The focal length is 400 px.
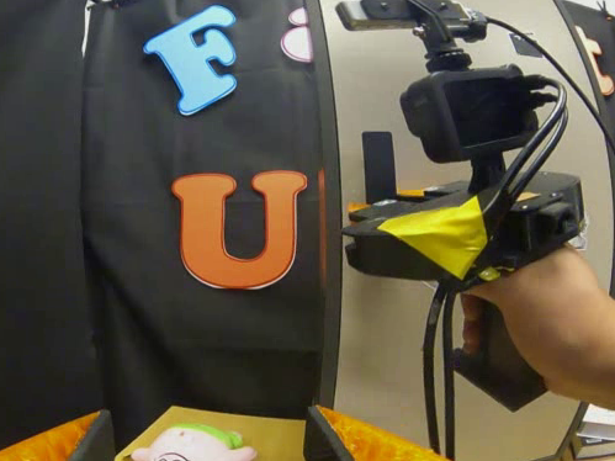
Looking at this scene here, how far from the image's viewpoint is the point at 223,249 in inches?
33.56

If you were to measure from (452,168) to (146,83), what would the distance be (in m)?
0.876

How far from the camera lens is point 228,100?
92.0cm

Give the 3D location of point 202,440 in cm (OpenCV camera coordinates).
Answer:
(-14.8, 37.9, 52.6)

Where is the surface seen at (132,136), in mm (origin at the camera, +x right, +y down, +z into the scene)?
(-434, -279, 904)

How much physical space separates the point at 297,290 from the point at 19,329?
617 mm

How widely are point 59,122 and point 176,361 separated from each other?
0.732 meters

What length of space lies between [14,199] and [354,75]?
29.02 inches

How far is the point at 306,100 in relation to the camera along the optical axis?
35.36 inches

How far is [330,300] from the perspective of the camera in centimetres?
39.5

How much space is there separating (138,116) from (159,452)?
88.0 centimetres

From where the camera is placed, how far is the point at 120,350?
0.870 meters

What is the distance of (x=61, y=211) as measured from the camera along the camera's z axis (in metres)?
0.783

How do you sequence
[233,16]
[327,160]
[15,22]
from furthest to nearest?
[233,16], [15,22], [327,160]

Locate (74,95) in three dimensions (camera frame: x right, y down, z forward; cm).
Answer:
(-58.1, -41.2, 83.6)

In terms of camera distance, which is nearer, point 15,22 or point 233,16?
point 15,22

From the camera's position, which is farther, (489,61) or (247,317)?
(247,317)

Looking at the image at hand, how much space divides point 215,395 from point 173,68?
96.0 centimetres

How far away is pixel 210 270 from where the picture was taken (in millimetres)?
855

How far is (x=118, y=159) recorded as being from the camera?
2.912 feet

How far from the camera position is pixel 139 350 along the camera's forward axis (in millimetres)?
878

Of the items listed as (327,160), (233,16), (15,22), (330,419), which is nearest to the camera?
(330,419)
